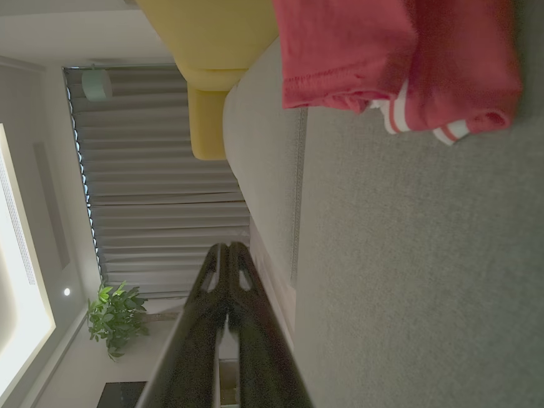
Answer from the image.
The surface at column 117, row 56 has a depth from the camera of 2.636 metres.
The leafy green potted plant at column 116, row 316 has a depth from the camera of 2.978 metres.
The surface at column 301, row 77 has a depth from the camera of 0.183 metres.
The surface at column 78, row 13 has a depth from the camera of 1.453 metres.
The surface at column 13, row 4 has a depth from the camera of 1.365 metres.
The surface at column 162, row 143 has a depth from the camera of 3.435 metres.
